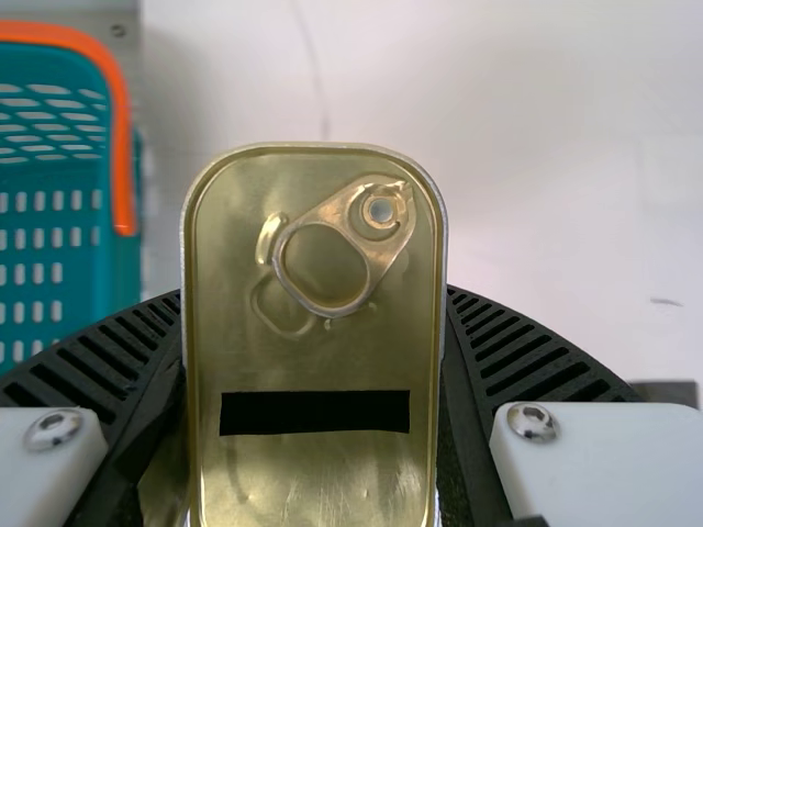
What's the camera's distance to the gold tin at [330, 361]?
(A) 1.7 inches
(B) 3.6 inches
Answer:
B
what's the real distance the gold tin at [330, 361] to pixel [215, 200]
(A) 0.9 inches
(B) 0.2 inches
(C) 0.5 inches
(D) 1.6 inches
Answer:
D
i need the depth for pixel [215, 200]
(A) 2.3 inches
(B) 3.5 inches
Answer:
B
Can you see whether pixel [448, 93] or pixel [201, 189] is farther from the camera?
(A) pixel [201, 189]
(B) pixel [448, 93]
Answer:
B
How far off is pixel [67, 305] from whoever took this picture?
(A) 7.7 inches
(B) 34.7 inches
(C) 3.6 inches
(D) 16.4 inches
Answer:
D
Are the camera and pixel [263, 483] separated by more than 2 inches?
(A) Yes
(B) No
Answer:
A
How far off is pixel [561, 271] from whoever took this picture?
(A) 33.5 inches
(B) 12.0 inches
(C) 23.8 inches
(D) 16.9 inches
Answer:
B
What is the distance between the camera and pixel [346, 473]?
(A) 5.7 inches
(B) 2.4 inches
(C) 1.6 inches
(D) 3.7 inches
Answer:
D
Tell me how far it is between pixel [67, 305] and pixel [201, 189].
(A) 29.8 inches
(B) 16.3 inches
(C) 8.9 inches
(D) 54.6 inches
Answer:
B
